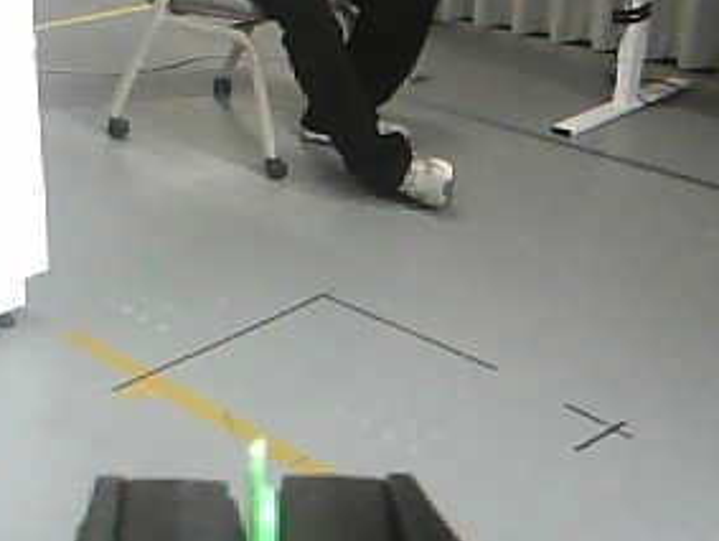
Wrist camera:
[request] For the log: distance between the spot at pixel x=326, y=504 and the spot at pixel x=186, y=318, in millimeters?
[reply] Estimated: 2240 millimeters.
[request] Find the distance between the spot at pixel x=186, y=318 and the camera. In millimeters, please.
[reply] I'd estimate 2335 millimeters.
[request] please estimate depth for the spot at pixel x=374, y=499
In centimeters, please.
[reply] It's 11.9 centimeters away.
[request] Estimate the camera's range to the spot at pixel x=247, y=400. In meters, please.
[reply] It's 2.084 meters away.
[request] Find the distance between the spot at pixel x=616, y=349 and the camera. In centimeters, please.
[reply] Maybe 231.8 centimeters.
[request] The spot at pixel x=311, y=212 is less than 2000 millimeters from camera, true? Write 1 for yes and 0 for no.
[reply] 0
